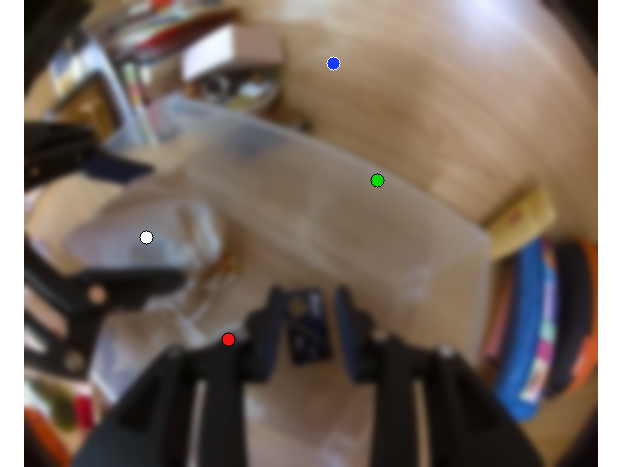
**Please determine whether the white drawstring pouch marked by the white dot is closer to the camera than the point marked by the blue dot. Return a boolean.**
True

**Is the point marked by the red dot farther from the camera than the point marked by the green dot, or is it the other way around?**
The point marked by the green dot.

